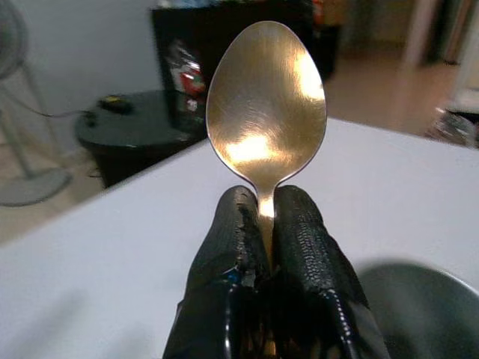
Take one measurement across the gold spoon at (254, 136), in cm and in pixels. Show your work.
Physical size ≈ 4.2 cm
Edges: (205, 116), (311, 159)
Size in pixels = √((311 - 205)² + (159 - 116)²) = 114 px
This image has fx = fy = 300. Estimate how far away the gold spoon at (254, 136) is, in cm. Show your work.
Distance from the camera = focal length × physical size / size in pixels = 300 × 4.2 / 114 = 11.1 cm
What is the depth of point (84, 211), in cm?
37.2
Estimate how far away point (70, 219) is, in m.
0.360
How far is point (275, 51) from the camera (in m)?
0.114
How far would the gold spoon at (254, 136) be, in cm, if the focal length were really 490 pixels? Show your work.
Distance from the camera = focal length × physical size / size in pixels = 490 × 4.2 / 114 = 18.1 cm
